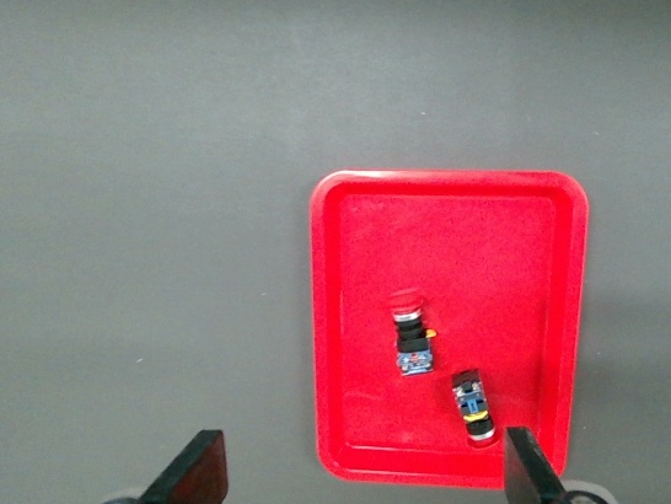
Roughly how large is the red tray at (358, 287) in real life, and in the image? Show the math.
True size ~ 33.5 cm
Edge pixels: (449, 171), (449, 486)
Size in pixels = 486 - 171 = 315 px
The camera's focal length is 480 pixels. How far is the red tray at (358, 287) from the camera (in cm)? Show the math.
Distance = focal length * true size / size in pixels = 480 * 33.5 / 315 = 51.0 cm
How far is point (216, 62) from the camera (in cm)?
47.4
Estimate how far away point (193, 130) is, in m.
0.488
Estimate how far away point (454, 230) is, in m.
0.485
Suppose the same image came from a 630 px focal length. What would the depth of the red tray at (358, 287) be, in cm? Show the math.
Distance = focal length * true size / size in pixels = 630 * 33.5 / 315 = 67.0 cm
